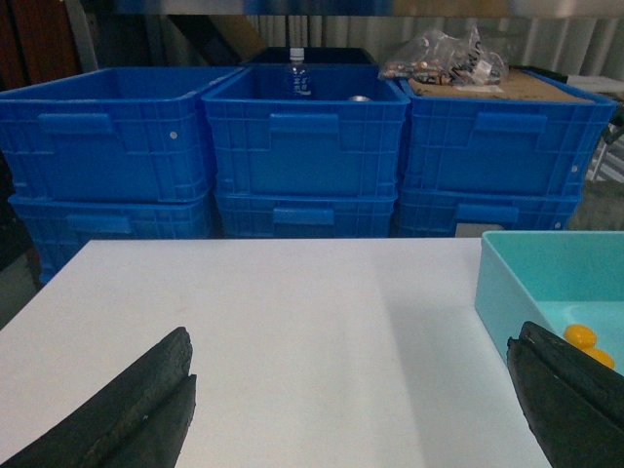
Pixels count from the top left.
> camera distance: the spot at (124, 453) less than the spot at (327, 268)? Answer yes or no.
yes
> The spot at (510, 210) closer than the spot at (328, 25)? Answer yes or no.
yes
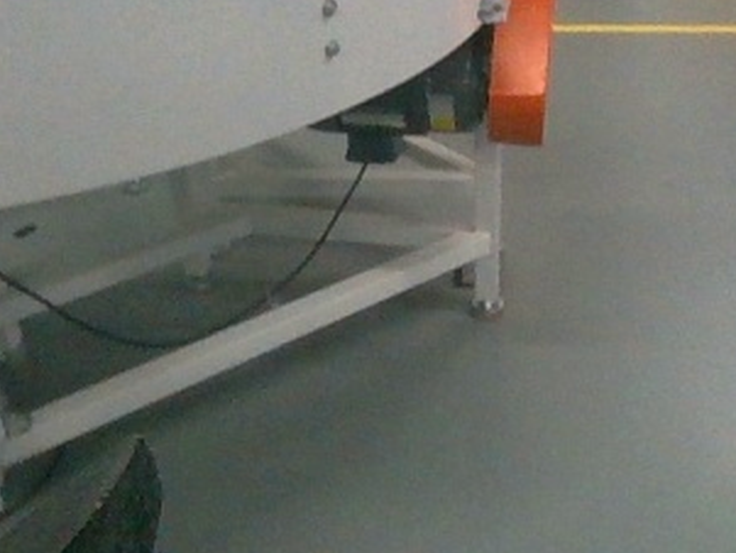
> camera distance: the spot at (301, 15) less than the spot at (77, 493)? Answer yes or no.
no
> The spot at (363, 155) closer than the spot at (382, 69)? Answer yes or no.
no
